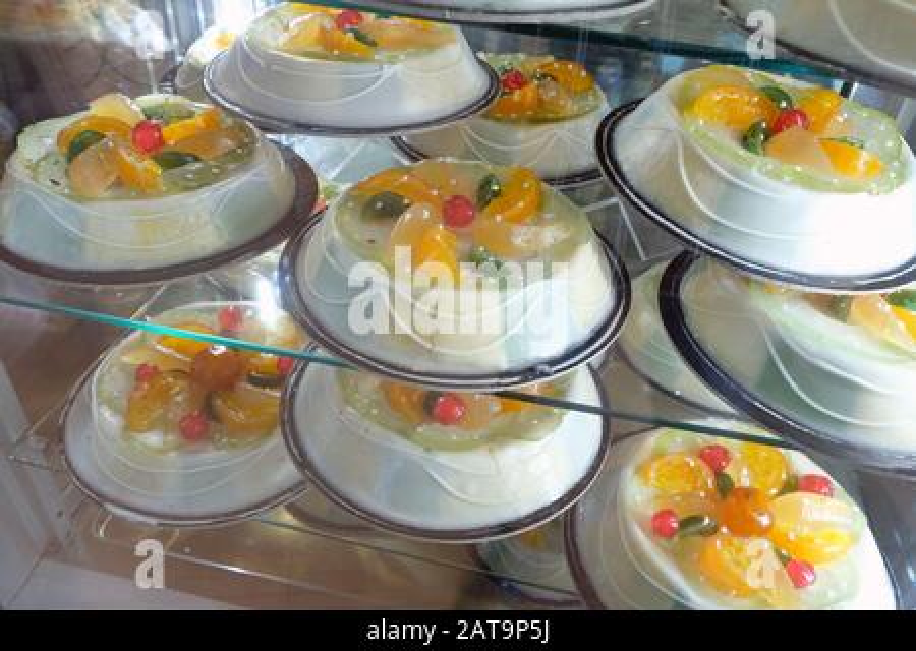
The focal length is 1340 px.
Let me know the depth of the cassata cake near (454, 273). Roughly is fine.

93 cm or so.

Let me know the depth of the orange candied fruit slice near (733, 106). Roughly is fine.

94 cm or so.

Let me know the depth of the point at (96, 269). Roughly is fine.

102 cm or so.

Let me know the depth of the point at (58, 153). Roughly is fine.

106 cm or so.

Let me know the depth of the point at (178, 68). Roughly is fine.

125 cm or so.

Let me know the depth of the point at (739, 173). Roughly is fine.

90 cm or so.

